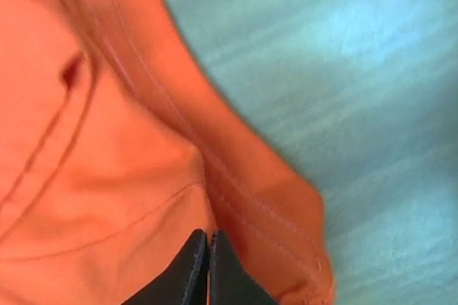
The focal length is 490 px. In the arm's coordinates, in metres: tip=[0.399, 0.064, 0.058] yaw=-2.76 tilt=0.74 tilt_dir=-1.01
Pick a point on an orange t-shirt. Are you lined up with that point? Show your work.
Orange t-shirt: at (31, 140)
Where the gripper would land if lowered vertically: (228, 215)
Error right in the picture ≈ -0.076 m
Error up in the picture ≈ 0.028 m
Picture right, in the arm's axes = (cos(yaw), sin(yaw)) = (cos(-2.76), sin(-2.76)) = (-0.928, -0.372)
Picture up, in the arm's axes = (-sin(yaw), cos(yaw)) = (0.372, -0.928)
Move = error right * picture right + error up * picture up = -0.076 * (-0.928, -0.372) + 0.028 * (0.372, -0.928) = (0.081, 0.002) m
Target = tip + move = (0.399, 0.064) + (0.081, 0.002) = (0.480, 0.066) m
Length of the move = sqrt(0.081^2 + 0.002^2) = 0.081 m
Lined up (within 0.02 m)? 0.081 >= 0.02, so no
